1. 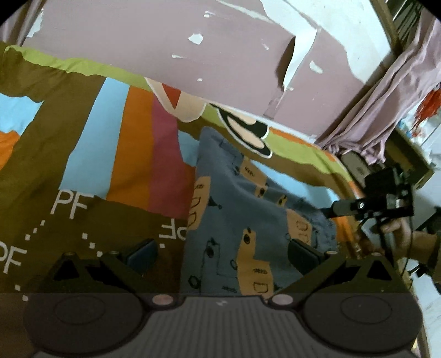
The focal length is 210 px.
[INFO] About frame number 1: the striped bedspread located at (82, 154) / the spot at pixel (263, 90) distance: 46 cm
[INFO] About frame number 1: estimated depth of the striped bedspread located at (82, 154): 15 cm
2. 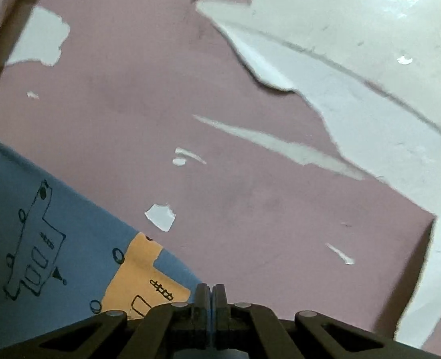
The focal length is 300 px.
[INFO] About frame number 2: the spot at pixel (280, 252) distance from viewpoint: 26 cm
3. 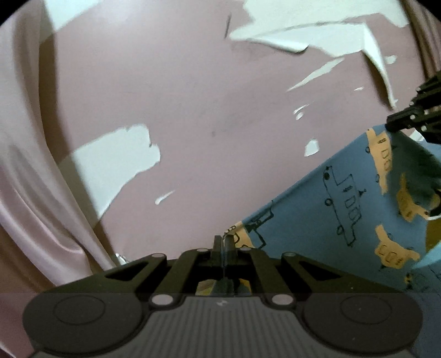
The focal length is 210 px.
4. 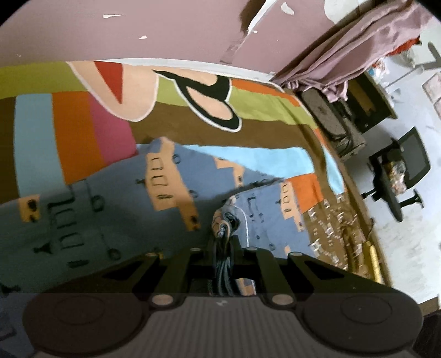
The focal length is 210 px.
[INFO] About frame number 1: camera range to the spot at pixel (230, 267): 15 cm
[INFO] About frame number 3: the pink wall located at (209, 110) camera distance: 25 cm
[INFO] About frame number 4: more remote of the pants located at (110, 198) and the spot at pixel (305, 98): the spot at pixel (305, 98)
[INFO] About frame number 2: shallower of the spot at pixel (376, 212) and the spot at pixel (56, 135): the spot at pixel (376, 212)
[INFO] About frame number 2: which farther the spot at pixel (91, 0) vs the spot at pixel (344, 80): the spot at pixel (91, 0)
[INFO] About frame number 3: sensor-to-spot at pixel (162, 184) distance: 27 cm
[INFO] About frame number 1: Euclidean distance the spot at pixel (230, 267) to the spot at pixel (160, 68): 38 cm
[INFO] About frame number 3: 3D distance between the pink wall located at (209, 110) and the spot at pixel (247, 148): 7 cm
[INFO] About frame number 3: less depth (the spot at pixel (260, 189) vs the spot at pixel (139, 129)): the spot at pixel (139, 129)
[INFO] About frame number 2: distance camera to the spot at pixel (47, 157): 32 cm
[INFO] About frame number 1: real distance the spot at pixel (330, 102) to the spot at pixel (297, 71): 22 cm
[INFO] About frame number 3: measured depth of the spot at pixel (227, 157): 28 cm
